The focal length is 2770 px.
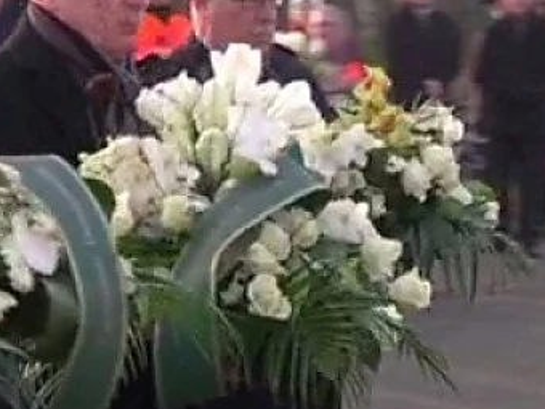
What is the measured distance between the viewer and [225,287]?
4.35 metres

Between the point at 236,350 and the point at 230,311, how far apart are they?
6 centimetres

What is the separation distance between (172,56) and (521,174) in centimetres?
1125

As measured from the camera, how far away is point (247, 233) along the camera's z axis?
4.41 m

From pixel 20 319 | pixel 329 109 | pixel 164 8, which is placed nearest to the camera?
pixel 20 319

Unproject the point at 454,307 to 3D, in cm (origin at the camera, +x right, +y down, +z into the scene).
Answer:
(94, 53, 1423)

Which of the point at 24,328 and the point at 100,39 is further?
the point at 100,39

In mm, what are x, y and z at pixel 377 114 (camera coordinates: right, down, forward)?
(217, -185, 5717)

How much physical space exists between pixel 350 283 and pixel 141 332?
0.48 metres

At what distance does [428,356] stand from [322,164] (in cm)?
62

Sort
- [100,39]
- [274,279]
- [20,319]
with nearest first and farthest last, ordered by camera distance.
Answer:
[20,319] → [274,279] → [100,39]

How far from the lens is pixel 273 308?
431 cm

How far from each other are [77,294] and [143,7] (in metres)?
1.57

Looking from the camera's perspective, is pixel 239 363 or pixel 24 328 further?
pixel 239 363

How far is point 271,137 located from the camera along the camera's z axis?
15.1ft

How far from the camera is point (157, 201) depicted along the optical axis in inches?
173

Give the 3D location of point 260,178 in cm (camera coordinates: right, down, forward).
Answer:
(-2, -4, 453)

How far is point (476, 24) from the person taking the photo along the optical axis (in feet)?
71.1

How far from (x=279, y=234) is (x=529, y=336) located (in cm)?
953

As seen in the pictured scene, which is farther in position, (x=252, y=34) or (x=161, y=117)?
(x=252, y=34)

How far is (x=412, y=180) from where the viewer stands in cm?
556

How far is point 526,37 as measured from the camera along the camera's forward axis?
58.1ft

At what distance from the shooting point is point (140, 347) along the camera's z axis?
13.6ft
